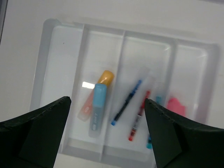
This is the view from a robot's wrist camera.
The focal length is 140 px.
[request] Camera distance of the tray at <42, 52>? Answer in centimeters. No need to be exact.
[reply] About 28 cm
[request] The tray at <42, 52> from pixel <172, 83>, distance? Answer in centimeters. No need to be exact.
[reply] About 28 cm
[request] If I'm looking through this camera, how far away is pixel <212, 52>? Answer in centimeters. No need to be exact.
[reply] About 28 cm
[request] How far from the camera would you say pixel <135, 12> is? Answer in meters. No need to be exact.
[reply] About 0.29 m
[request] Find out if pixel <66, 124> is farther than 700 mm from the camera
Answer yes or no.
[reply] No
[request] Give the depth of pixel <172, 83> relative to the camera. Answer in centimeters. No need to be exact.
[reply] About 29 cm
